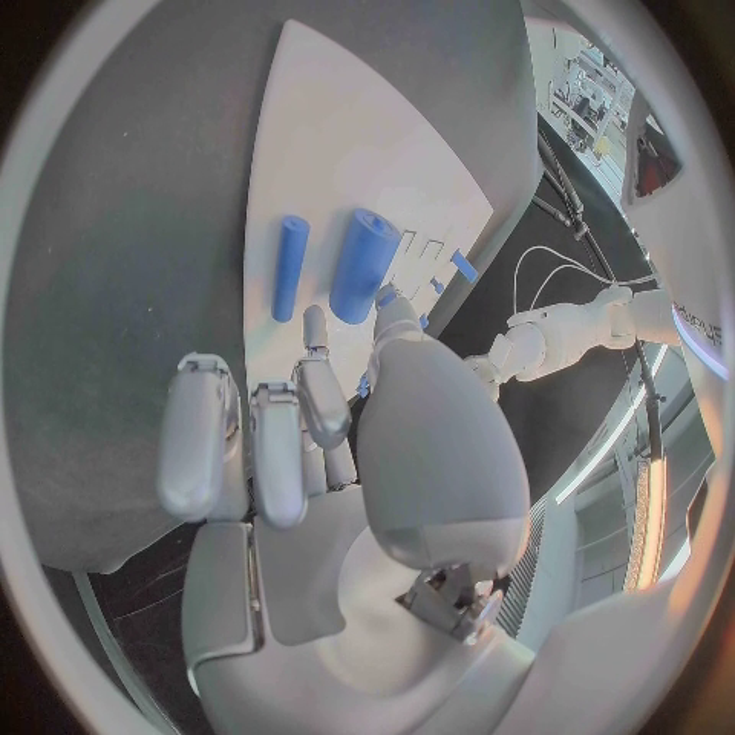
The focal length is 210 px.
**Compare the depth of the spot at (264, 352) and the spot at (262, 317). Which is farther?**
the spot at (264, 352)

**The spot at (241, 277) is it farther from camera than the spot at (470, 235)?**
no

**which of the spot at (423, 290) and the spot at (230, 340) does the camera see from farther away**
the spot at (423, 290)

**Is the spot at (349, 366) less than 16cm from the camera?**
no

**From the spot at (230, 340), how far is the spot at (264, 352)? Answer in cm.**
3.0cm

